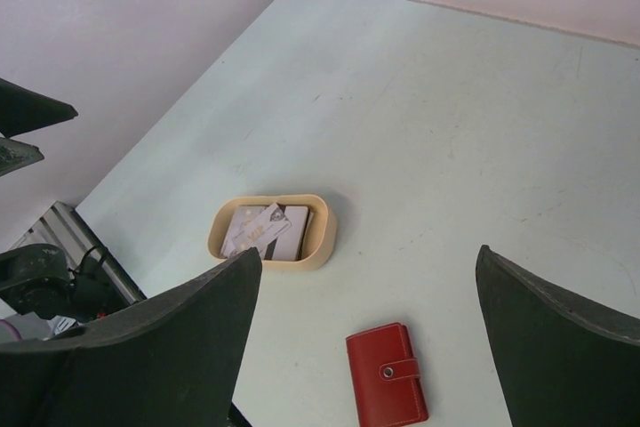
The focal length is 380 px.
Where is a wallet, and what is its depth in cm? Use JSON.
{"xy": [385, 368], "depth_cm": 41.6}
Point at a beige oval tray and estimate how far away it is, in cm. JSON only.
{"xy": [322, 229], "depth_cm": 54.5}
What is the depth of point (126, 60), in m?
0.76
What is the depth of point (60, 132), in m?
0.73
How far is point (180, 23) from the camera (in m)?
0.80
